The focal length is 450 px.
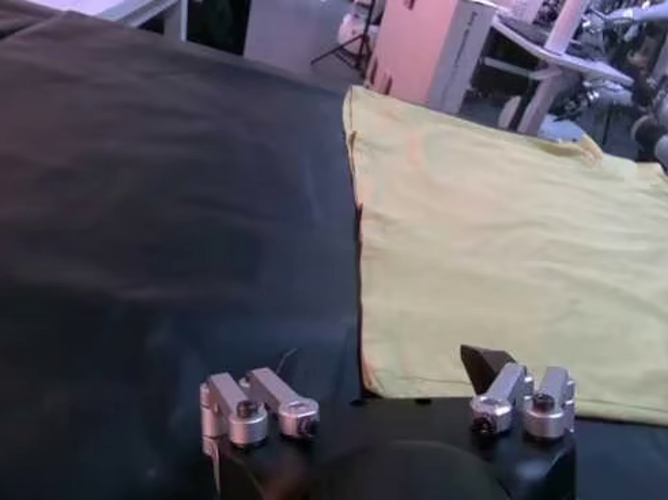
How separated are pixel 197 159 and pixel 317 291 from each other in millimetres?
174

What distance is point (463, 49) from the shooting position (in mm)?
1176

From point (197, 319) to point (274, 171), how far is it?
185mm

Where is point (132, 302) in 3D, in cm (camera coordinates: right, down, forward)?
(-11.3, 2.9, 25.8)

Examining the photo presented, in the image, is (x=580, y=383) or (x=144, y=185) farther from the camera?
(x=144, y=185)

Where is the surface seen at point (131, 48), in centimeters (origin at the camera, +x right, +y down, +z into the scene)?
(-23.8, -23.8, 54.0)

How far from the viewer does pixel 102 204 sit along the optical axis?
1.044 ft

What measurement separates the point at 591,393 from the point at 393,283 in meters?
0.15

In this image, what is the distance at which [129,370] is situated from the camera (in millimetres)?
226

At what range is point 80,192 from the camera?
1.055 ft

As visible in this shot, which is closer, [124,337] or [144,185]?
[124,337]

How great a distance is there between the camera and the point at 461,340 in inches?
11.49

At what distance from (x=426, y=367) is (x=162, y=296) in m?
0.16

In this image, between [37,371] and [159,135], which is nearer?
[37,371]

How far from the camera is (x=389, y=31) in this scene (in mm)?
1644

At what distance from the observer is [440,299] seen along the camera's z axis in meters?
0.32

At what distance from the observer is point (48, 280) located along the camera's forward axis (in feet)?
0.84

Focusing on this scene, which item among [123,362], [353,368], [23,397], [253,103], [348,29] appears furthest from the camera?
[348,29]

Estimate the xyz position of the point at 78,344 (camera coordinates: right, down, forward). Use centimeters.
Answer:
(-12.7, 4.7, 23.0)

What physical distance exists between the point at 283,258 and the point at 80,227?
0.426 ft

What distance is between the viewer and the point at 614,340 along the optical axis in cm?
32.6

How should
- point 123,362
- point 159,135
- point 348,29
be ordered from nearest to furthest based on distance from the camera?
point 123,362 → point 159,135 → point 348,29

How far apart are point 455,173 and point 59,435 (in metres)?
0.42
